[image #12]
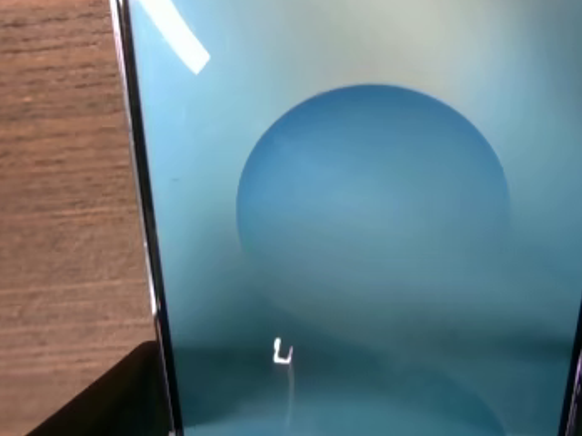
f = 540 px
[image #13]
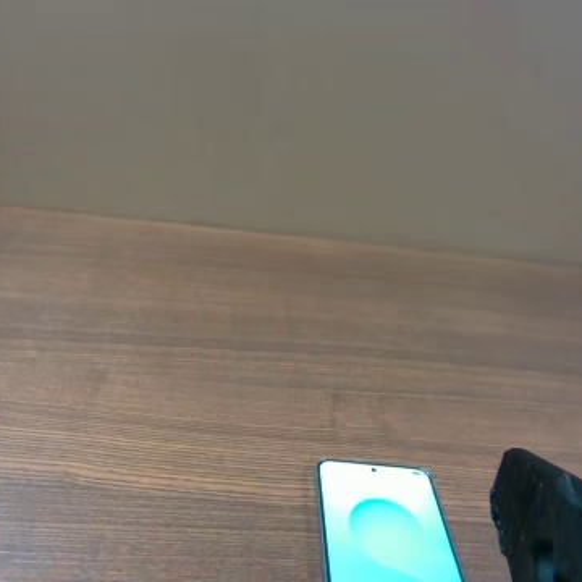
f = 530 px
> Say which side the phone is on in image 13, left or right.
right
